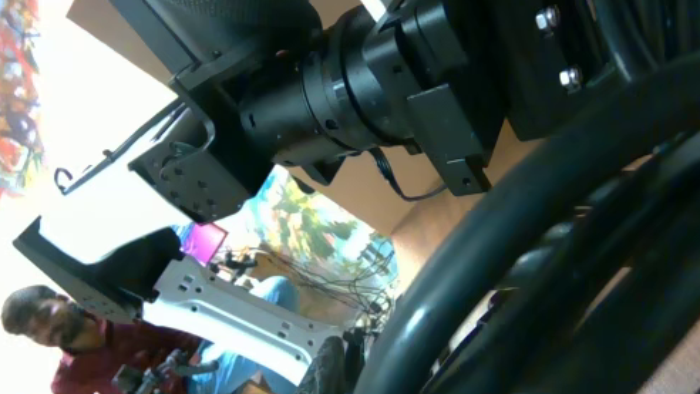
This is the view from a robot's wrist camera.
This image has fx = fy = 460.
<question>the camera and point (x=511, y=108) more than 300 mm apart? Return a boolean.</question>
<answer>false</answer>
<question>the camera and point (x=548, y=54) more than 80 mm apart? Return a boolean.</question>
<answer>true</answer>
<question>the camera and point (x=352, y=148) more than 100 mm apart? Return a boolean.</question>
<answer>true</answer>
